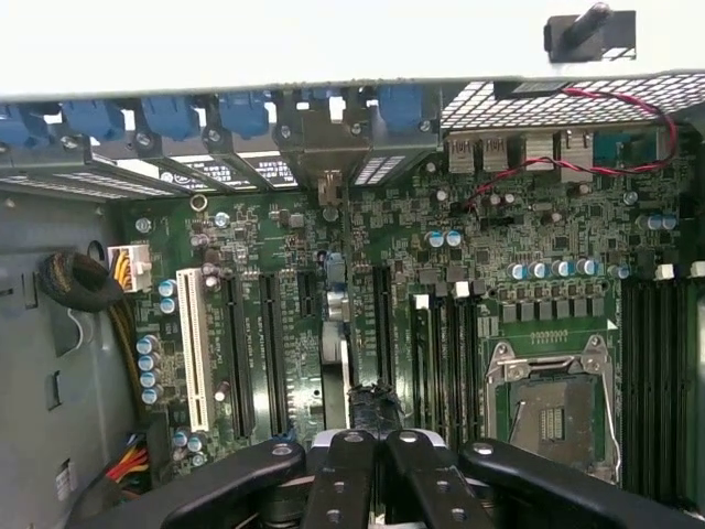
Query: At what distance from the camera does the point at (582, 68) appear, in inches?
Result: 3.5 inches
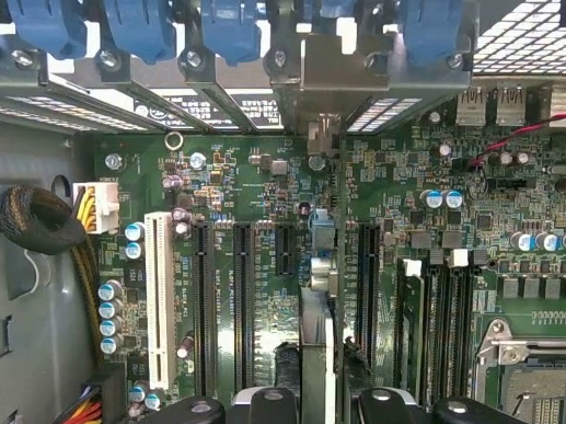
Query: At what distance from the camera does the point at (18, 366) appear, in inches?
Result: 6.7 inches
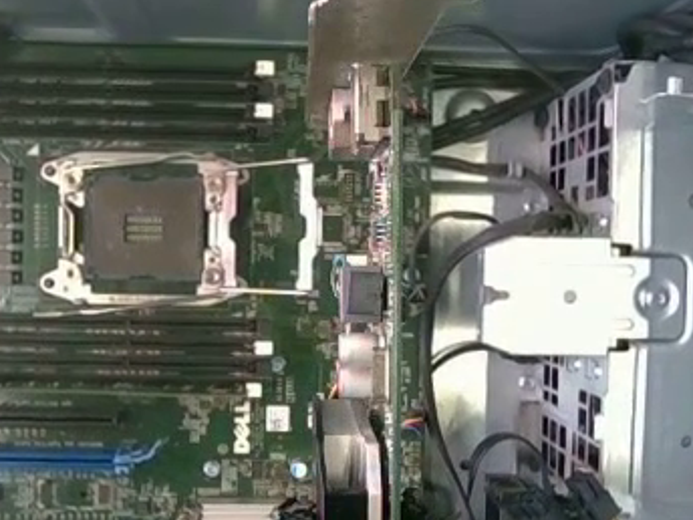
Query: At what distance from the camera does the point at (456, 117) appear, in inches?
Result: 16.5 inches
